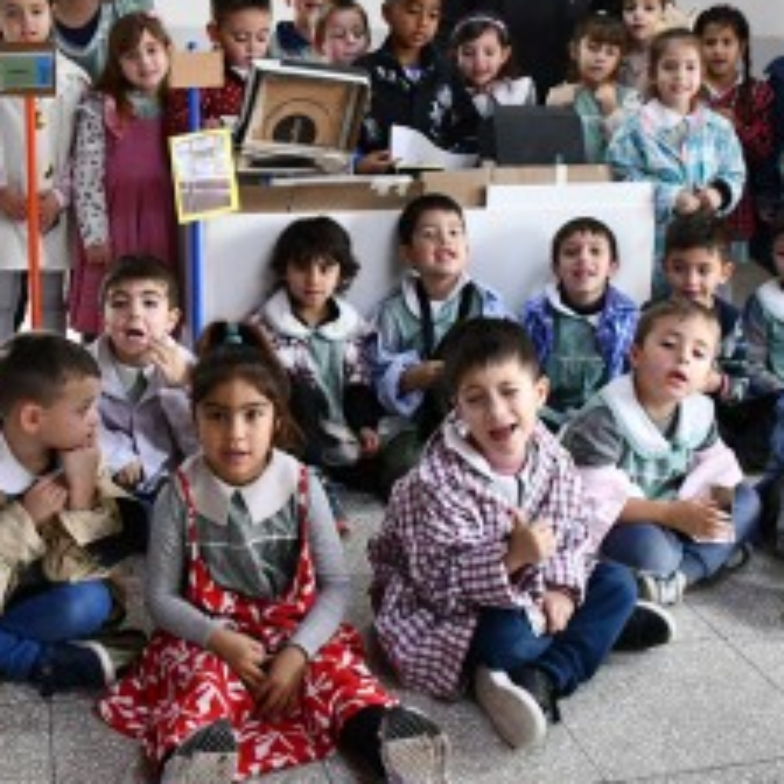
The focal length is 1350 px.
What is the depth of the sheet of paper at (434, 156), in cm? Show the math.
Opposite edges: (389, 154), (477, 157)
Real size ≈ 22.9 cm
Apparent size = sqrt((477 - 389)^2 + (157 - 154)^2) = 88 px
Distance from the camera = focal length * real size / apparent size = 1350 * 22.9 / 88 = 351.3 cm
